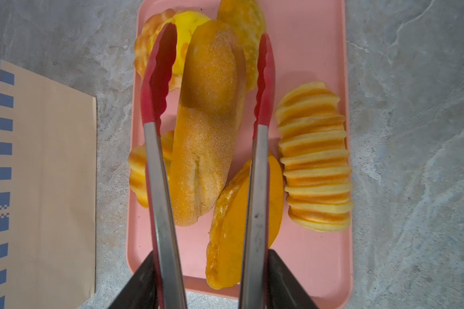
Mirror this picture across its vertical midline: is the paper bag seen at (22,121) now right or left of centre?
Right.
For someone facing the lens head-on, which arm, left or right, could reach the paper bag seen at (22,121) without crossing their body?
Right.
